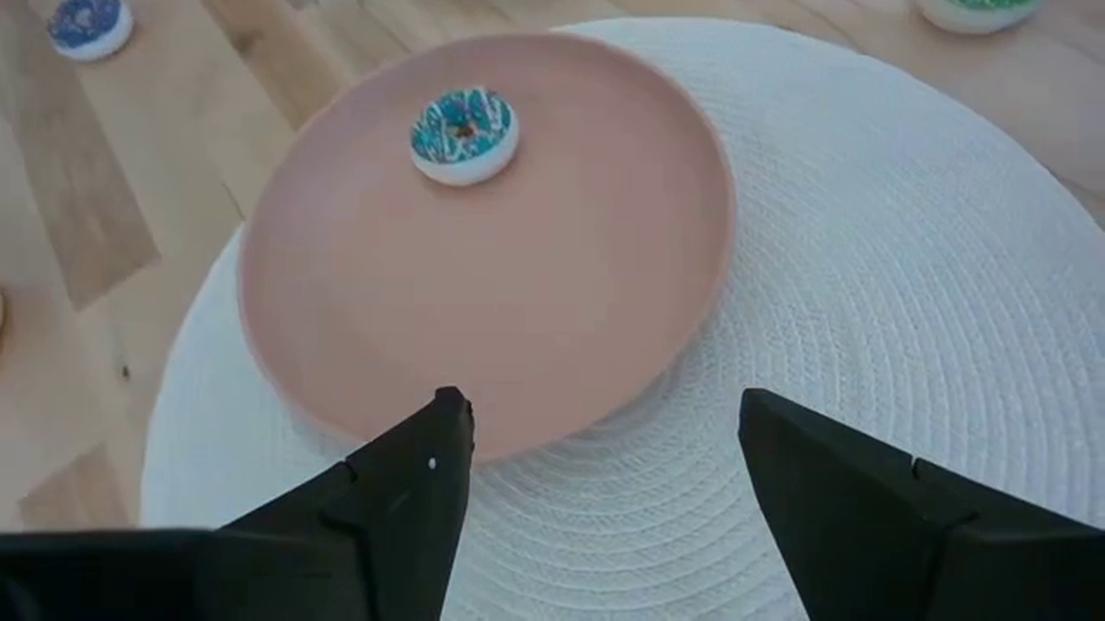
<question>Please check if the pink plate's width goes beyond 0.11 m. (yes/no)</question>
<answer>Yes.</answer>
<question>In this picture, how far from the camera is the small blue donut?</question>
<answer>0.24 m.</answer>
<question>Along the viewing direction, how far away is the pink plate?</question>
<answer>0.22 m.</answer>
